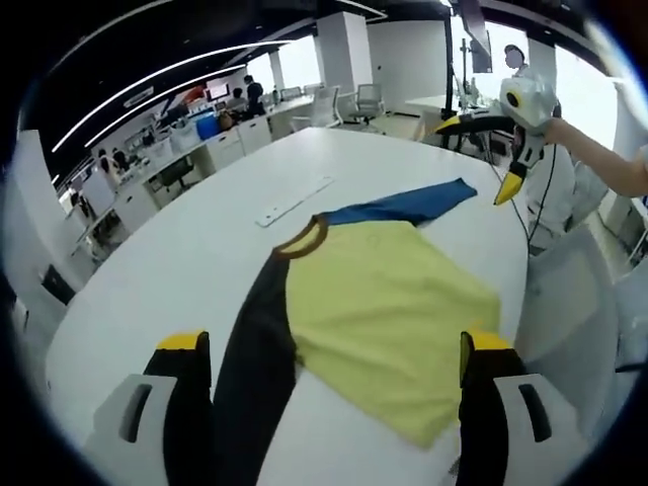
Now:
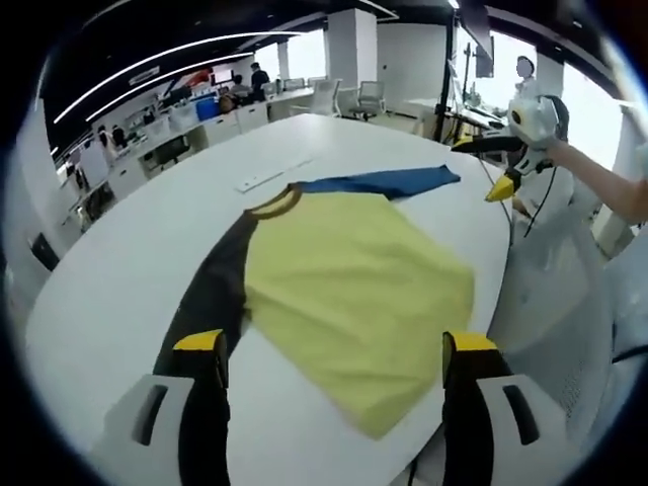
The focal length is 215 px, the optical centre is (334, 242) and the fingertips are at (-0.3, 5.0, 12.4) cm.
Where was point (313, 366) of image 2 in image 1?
[369, 402]
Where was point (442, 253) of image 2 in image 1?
[471, 282]
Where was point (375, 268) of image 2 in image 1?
[412, 305]
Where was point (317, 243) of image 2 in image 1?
[354, 282]
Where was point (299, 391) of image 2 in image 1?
[356, 423]
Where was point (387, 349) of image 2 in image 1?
[430, 379]
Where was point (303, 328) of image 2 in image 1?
[355, 369]
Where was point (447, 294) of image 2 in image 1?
[477, 322]
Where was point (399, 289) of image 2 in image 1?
[436, 323]
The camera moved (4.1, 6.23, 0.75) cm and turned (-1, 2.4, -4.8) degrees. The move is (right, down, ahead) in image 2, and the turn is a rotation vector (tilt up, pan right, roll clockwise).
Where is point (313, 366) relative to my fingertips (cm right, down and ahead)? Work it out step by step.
In image 1: (369, 402)
Lens distortion: too large to triangulate
Depth by eye ≈ 21.0 cm
Right of the camera ≈ -2.3 cm
Down from the camera ≈ 13.9 cm
Offset = (right, down, depth) − fingertips = (-2.3, 13.9, 21.0) − (-0.3, 5.0, 12.4) = (-2.0, 8.9, 8.6) cm
Is that point where the fingertips would close? no
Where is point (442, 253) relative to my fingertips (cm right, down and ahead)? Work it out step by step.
In image 1: (471, 282)
Lens distortion: too large to triangulate
Depth by eye ≈ 31.0 cm
Right of the camera ≈ 17.2 cm
Down from the camera ≈ 1.8 cm
Offset = (right, down, depth) − fingertips = (17.2, 1.8, 31.0) − (-0.3, 5.0, 12.4) = (17.5, -3.2, 18.6) cm
Is that point where the fingertips would close? no
